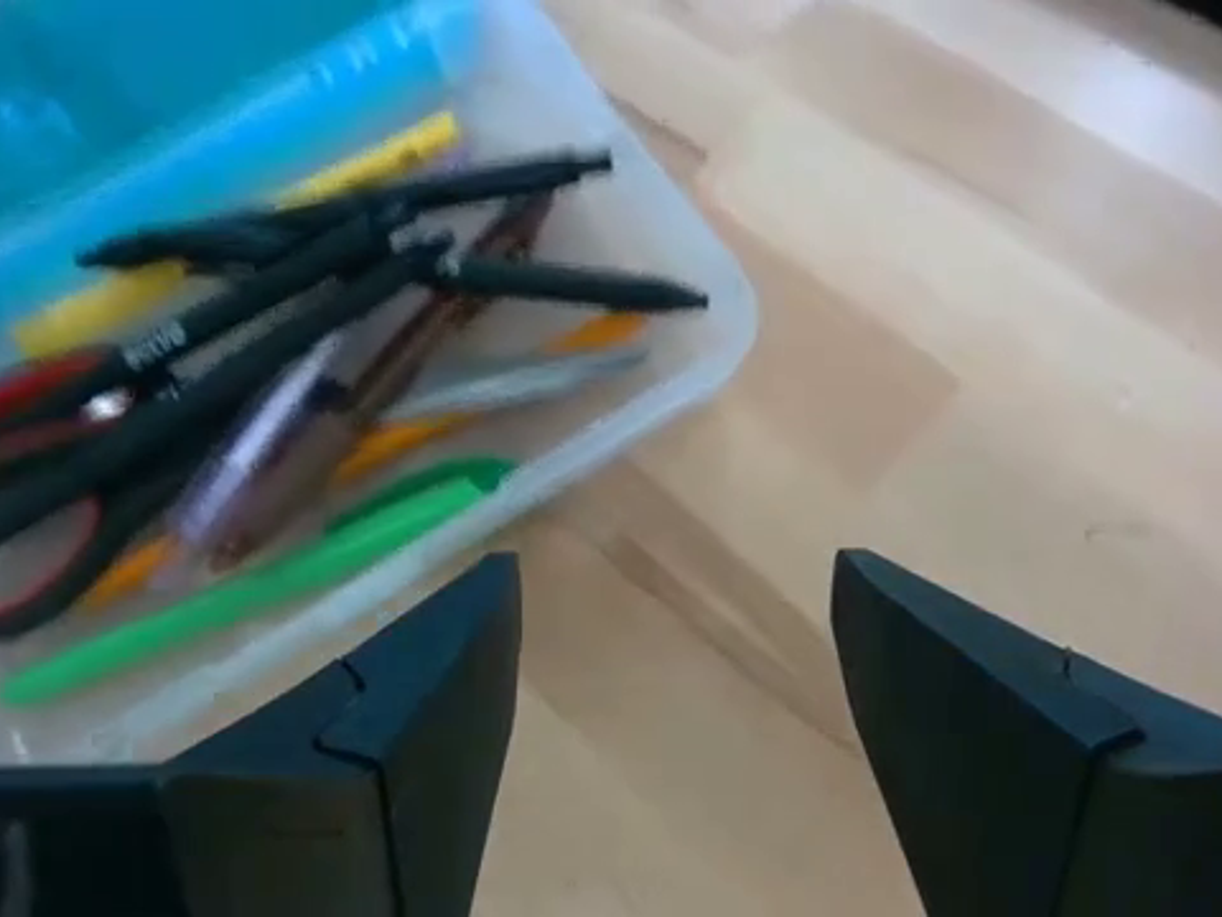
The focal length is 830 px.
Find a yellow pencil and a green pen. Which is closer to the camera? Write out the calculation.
Yellow pencil: pixel (108, 304), depth ≈ 22.7 cm
Green pen: pixel (431, 495), depth ≈ 20.3 cm
Compare the depths: 20.3 < 22.7
Closer: green pen
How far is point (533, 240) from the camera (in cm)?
23.1
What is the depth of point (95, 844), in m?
0.033
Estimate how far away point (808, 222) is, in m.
0.233
